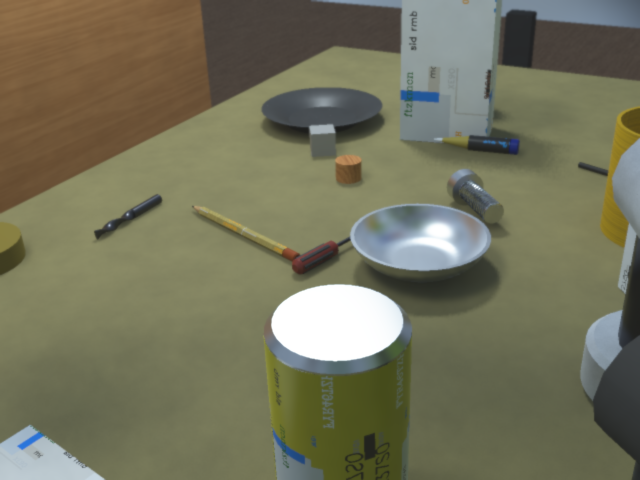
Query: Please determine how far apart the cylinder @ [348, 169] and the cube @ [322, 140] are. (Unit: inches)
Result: Roughly 3.0 inches in a straight line.
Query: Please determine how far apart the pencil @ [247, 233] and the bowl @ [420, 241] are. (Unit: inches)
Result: Roughly 5.8 inches in a straight line.
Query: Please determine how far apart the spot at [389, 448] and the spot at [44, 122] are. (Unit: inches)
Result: Roughly 35.2 inches in a straight line.
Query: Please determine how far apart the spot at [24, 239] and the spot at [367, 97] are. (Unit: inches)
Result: Roughly 17.5 inches in a straight line.
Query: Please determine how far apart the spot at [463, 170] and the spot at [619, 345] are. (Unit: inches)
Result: Roughly 10.9 inches in a straight line.
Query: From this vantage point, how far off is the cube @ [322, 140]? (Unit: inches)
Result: Approximately 32.1 inches.
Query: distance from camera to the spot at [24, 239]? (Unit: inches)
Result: Looks like 26.8 inches.
